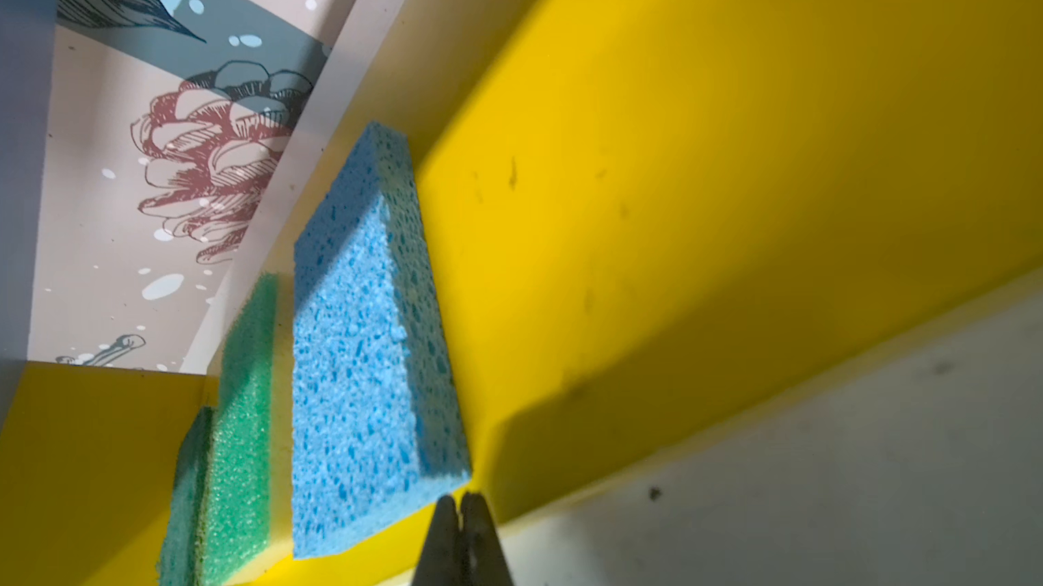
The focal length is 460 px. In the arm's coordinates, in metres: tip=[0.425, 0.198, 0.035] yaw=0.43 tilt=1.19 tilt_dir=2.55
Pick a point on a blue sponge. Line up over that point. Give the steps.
Blue sponge: at (382, 457)
Going straight down, the gripper lands at: (511, 516)
Gap right in the image ≈ -0.020 m
Gap up in the image ≈ 0.010 m
Image right, in the arm's axes = (cos(yaw), sin(yaw)) = (cos(0.43), sin(0.43)) = (0.909, 0.417)
Image up, in the arm's axes = (-sin(yaw), cos(yaw)) = (-0.417, 0.909)
Move = gap right · image right + gap up · image up = -0.020 · (0.909, 0.417) + 0.010 · (-0.417, 0.909) = (-0.022, 0.001) m
Target = tip + move = (0.425, 0.198) + (-0.022, 0.001) = (0.403, 0.199) m
Distance to move = √((-0.022)² + 0.001²) = 0.022 m
Lined up before moving (within 0.02 m)? 0.022 ≥ 0.02, so no
